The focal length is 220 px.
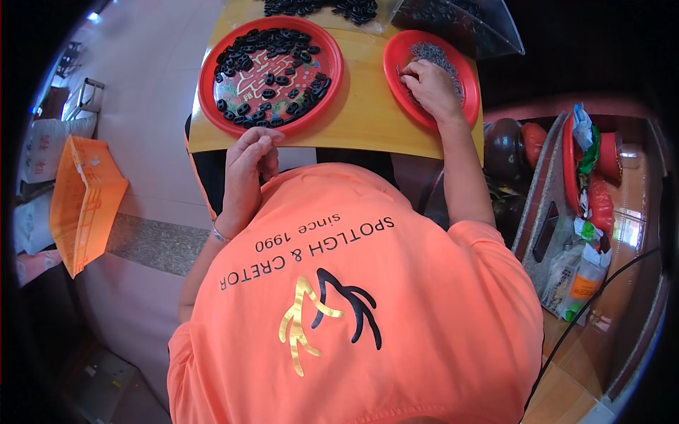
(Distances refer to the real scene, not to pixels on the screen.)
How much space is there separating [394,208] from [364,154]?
9.57 inches

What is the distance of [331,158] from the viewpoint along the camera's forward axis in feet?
1.523

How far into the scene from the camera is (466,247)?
0.185 meters

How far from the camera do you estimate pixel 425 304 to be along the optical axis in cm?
14.9

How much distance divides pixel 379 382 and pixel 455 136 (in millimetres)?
337

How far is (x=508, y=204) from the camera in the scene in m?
0.909

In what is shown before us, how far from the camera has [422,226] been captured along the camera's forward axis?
20.1cm

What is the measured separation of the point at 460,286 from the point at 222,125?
370 mm

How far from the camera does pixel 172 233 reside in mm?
783

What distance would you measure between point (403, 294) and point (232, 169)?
22.1cm

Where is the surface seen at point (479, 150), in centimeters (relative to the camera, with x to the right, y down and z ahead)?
(30.3, -17.0, 40.4)

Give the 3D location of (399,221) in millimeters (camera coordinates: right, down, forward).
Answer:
(50, -3, 203)

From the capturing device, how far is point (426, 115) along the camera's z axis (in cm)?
34.2

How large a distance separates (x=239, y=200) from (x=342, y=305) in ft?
0.566

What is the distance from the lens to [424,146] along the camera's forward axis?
1.226ft

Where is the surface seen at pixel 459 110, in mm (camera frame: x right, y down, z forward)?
(182, -184, 278)

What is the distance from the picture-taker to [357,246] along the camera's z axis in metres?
0.186
